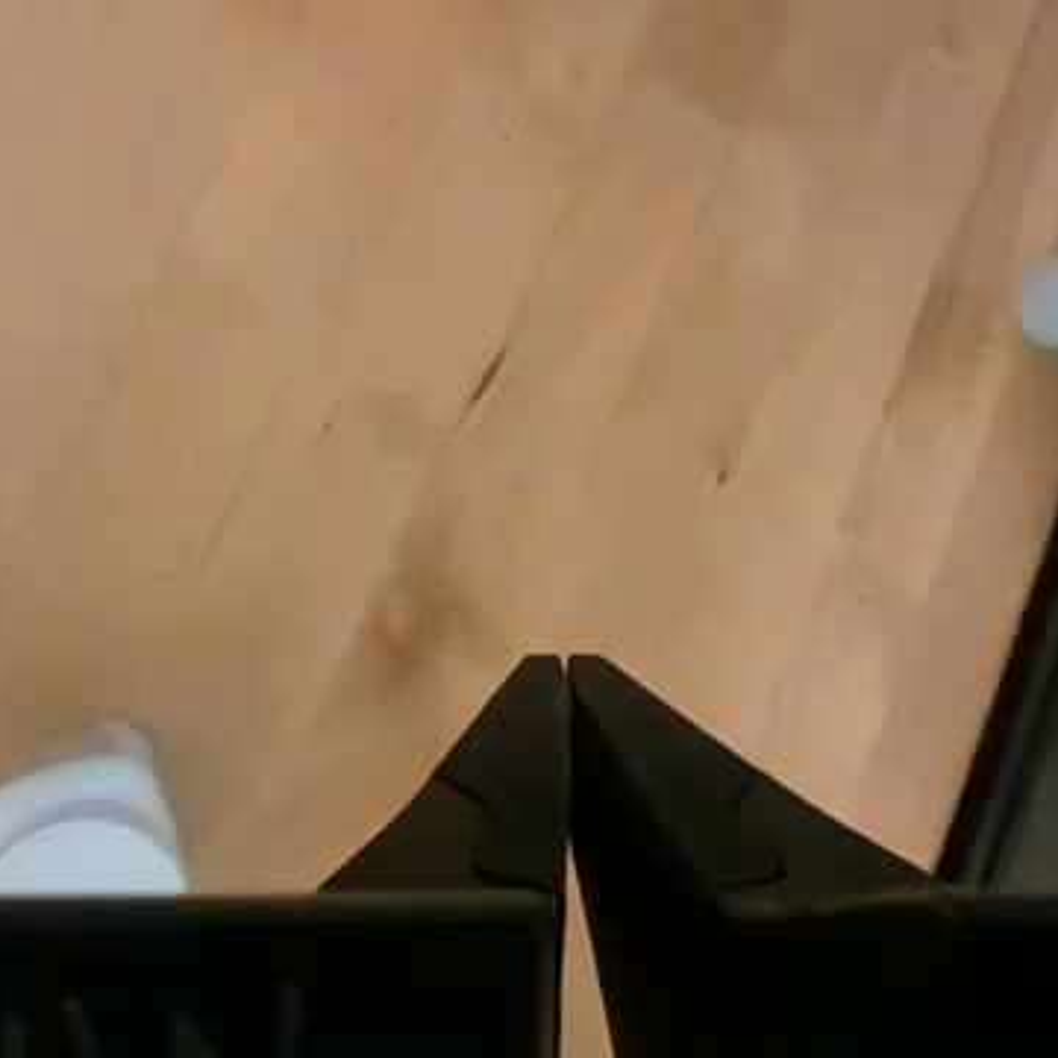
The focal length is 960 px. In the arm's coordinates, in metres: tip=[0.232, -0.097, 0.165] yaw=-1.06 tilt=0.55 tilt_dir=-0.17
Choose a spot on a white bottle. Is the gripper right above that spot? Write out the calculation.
White bottle: pixel (77, 824)
Spot straight below the gripper: (284, 643)
Offset right in the picture ≈ -0.053 m
Offset up in the picture ≈ -0.030 m
Picture right, in the arm's axes = (cos(yaw), sin(yaw)) = (cos(-1.06), sin(-1.06)) = (0.489, -0.872)
Picture up, in the arm's axes = (-sin(yaw), cos(yaw)) = (0.872, 0.489)
Move = offset right × picture right + offset up × picture up = -0.053 × (0.489, -0.872) + (-0.030) × (0.872, 0.489) = (-0.052, 0.032) m
New position = tip + move = (0.232, -0.097) + (-0.052, 0.032) = (0.180, -0.065) m
Distance to move = √((-0.052)² + 0.032²) = 0.061 m
Lined up (within 0.02 m)? 0.061 ≥ 0.02, so no
